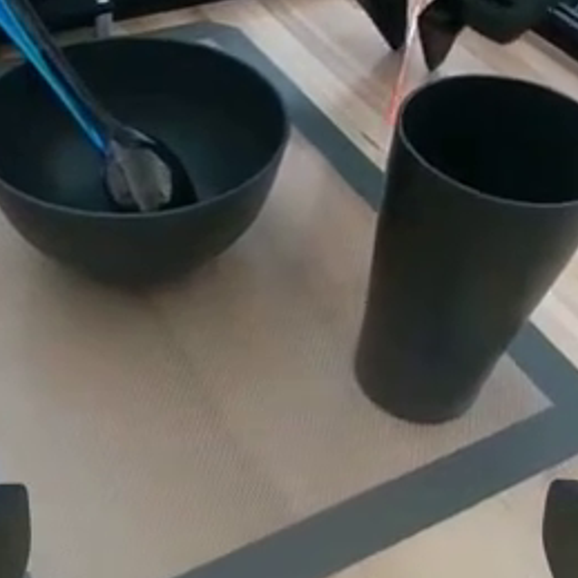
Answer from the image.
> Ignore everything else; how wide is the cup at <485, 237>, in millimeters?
My estimate is 68 mm.
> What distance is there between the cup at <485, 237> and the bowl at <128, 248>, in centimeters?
Roughly 14.7 cm.
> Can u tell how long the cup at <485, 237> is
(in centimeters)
I'd guess 13.9 cm.
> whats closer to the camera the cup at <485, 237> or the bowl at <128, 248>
The cup is in front.
